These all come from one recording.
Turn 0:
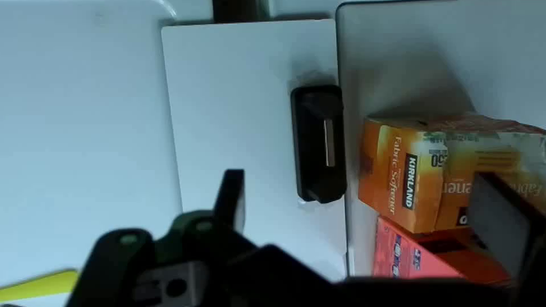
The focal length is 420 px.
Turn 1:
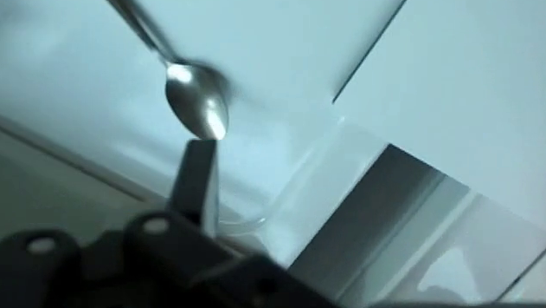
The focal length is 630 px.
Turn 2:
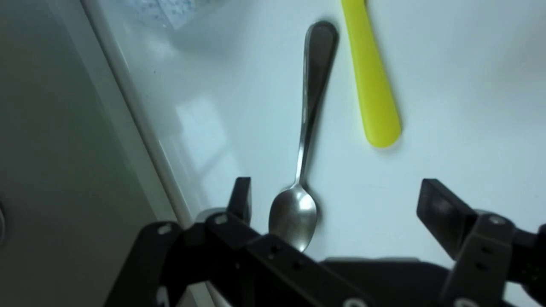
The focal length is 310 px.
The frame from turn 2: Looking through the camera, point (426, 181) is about 15.4 cm away.
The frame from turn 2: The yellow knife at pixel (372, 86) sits 19.5 cm from the camera.
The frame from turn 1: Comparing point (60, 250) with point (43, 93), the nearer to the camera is point (60, 250).
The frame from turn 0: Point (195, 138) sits 47.0 cm from the camera.
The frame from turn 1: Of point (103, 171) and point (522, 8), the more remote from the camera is point (103, 171).
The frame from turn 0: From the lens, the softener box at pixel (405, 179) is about 44.2 cm away.
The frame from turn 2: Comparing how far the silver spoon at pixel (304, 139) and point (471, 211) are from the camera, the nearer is point (471, 211).
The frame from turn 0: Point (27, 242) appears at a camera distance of 44.7 cm.
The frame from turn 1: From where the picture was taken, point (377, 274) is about 50.1 cm away.
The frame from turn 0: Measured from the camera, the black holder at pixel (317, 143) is 49.5 cm away.
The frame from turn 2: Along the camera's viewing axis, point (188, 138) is 23.3 cm out.
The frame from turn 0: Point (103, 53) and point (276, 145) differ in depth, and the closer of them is point (103, 53).
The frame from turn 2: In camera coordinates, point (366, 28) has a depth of 18.6 cm.
